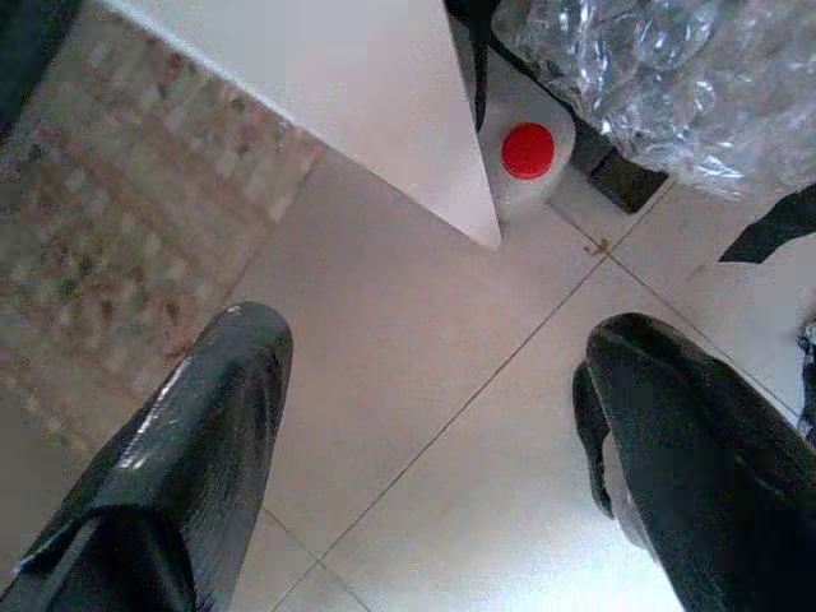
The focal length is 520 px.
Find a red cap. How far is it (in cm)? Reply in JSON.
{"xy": [528, 149], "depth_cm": 39.7}
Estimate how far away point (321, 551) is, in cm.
74.2
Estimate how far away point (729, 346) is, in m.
0.611
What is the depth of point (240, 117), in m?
0.692
